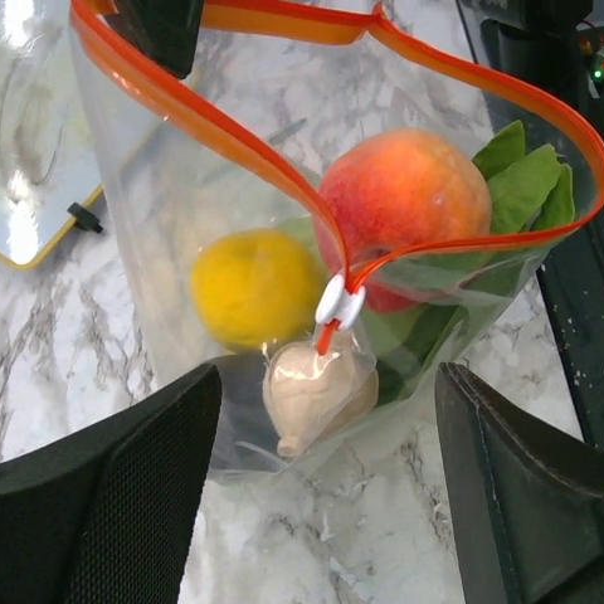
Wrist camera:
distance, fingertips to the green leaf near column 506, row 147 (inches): 5.6
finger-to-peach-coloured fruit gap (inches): 2.9
